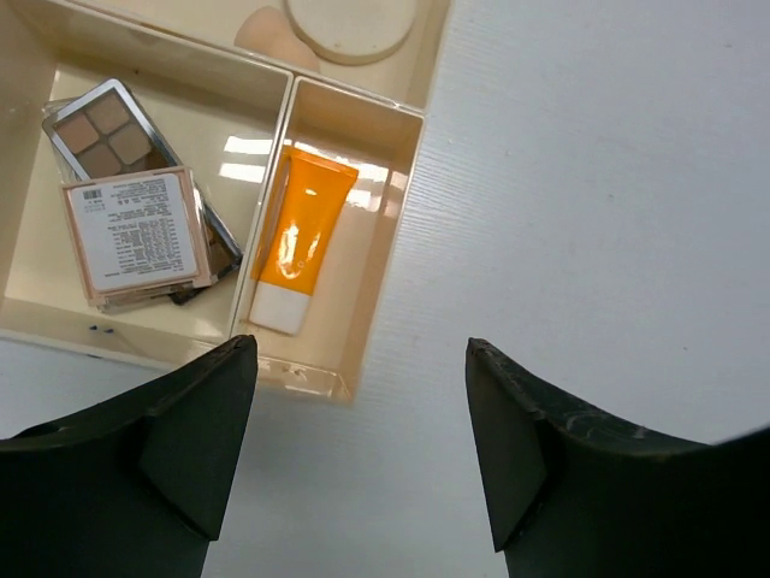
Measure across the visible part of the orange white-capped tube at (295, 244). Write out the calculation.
True span ≈ 11.5 cm
Edges: (268, 328), (324, 159)
Span in the image = √((324 − 268)² + (328 − 159)²) = 178 px
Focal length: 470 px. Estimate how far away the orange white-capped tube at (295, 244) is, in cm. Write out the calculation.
Depth = focal length × true span ÷ span in the image = 470 × 11.5 ÷ 178 = 30.4 cm
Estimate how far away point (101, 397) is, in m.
0.30
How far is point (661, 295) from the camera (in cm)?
37.2
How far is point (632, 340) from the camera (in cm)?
36.9
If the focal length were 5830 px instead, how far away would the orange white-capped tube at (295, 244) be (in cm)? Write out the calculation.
Depth = focal length × true span ÷ span in the image = 5830 × 11.5 ÷ 178 = 376.7 cm
